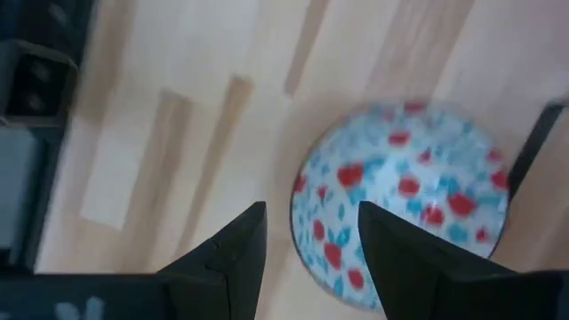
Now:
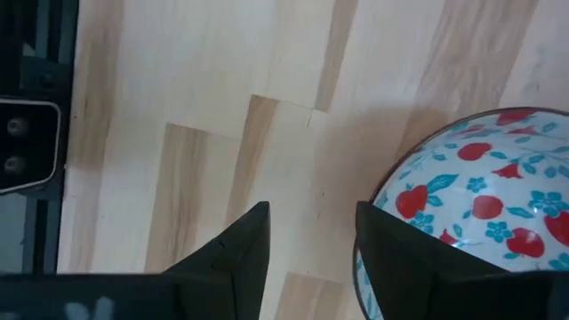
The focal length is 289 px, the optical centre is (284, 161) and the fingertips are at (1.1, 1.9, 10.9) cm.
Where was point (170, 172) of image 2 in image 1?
[159, 131]
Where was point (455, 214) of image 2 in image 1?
[383, 188]
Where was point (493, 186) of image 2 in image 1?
[413, 168]
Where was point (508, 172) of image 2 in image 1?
[424, 156]
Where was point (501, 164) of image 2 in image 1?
[419, 149]
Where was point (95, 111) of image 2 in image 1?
[104, 73]
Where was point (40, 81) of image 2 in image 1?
[64, 41]
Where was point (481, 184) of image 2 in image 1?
[404, 165]
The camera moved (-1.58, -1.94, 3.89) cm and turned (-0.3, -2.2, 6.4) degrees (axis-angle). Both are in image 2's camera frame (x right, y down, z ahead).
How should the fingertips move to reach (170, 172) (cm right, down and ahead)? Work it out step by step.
In image 1: (159, 131)
Lens distortion: small
With the camera's turn undone = (159, 131) rotated by (0.3, 2.2, -6.4) degrees = (169, 143)
Parallax in y = 143 - 172 = -29 px
Pixels from centre = 143 - 161 = -18 px
Depth = (focal length * move down - pixels from centre * move ahead) / parallax = (289 * (-1.94) - (-18) * 3.89) / (-29) = (-560.66 - (-70.02)) / (-29) = -490.64 / (-29) = 16.9 cm
Right of the camera = (x - centre x) * depth / focal length = (170 - 284) * 16.9 / 289 = -6.7 cm
Down from the camera = (y - centre y) * depth / focal length = (172 - 161) * 16.9 / 289 = 0.6 cm
Offset = (right, down, depth) - fingertips = (-6.7, 0.6, 16.9) - (1.1, 1.9, 10.9) = (-7.8, -1.3, 6.0) cm
Between the fingers? no
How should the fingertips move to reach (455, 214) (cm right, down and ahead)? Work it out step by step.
In image 1: (383, 188)
Lens distortion: small
With the camera's turn undone = (383, 188) rotated by (0.3, 2.2, -6.4) degrees = (398, 175)
Parallax in x = 398 - 455 = -57 px
Pixels from centre = 398 - 284 = 114 px
Depth = (focal length * move right - pixels from centre * move ahead) / parallax = (289 * (-1.58) - 114 * 3.89) / (-57) = (-456.62 - 443.46) / (-57) = -900.08 / (-57) = 15.8 cm
Right of the camera: about 9.5 cm
Down from the camera: about 3.0 cm
Offset = (right, down, depth) - fingertips = (9.5, 3.0, 15.8) - (1.1, 1.9, 10.9) = (8.4, 1.1, 4.9) cm
Between the fingers? no
